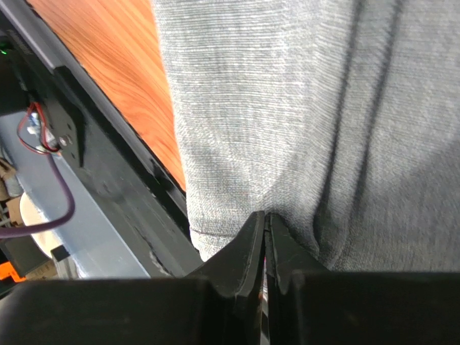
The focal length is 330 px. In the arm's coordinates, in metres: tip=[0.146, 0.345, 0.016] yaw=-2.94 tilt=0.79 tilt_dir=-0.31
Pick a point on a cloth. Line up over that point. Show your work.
Cloth: pixel (384, 118)
Going straight down, the gripper lands at: (271, 214)
Offset right in the picture ≈ 0.046 m
Offset up in the picture ≈ 0.057 m
Picture right, in the arm's axes = (cos(yaw), sin(yaw)) = (cos(-2.94), sin(-2.94)) = (-0.980, -0.200)
Picture up, in the arm's axes = (-sin(yaw), cos(yaw)) = (0.200, -0.980)
Move = offset right × picture right + offset up × picture up = 0.046 × (-0.980, -0.200) + 0.057 × (0.200, -0.980) = (-0.034, -0.065) m
New position = tip + move = (0.146, 0.345) + (-0.034, -0.065) = (0.112, 0.280) m
Distance to move = √((-0.034)² + (-0.065)²) = 0.073 m
Lined up already (within 0.02 m)? 0.073 ≥ 0.02, so no
